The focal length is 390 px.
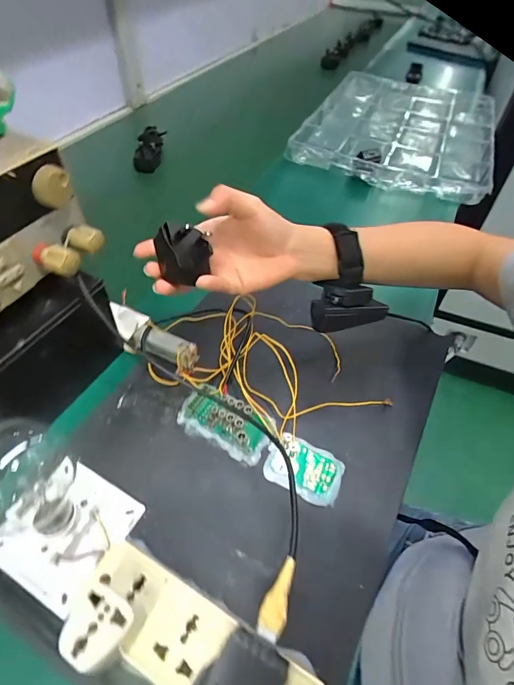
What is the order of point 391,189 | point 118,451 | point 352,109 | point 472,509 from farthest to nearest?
1. point 472,509
2. point 352,109
3. point 391,189
4. point 118,451

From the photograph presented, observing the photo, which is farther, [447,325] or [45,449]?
[447,325]

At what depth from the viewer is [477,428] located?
1205mm

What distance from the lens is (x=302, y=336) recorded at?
453mm

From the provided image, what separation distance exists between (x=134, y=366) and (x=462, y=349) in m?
1.167

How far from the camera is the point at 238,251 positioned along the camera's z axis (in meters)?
0.340

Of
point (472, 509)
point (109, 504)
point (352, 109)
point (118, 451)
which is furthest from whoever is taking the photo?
point (472, 509)

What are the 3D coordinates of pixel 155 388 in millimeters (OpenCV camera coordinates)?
(-104, 48, 397)

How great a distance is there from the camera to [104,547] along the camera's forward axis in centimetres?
30.2

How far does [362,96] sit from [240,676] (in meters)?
1.131

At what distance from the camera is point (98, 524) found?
314mm

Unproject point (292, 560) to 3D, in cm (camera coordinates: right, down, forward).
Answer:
(2.2, 13.9, 24.5)

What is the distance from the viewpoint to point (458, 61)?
1255 mm

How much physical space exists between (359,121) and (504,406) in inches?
37.85

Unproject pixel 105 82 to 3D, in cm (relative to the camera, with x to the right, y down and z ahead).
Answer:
(-39.5, -67.9, 101.1)

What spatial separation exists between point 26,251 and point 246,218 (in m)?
0.177

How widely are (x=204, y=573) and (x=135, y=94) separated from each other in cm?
97.8

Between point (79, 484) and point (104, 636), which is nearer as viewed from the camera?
point (104, 636)

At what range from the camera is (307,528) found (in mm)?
329

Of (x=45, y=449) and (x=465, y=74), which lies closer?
(x=45, y=449)

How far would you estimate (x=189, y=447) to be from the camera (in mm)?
366

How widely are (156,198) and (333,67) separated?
0.777 metres

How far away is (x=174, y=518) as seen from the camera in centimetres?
32.3
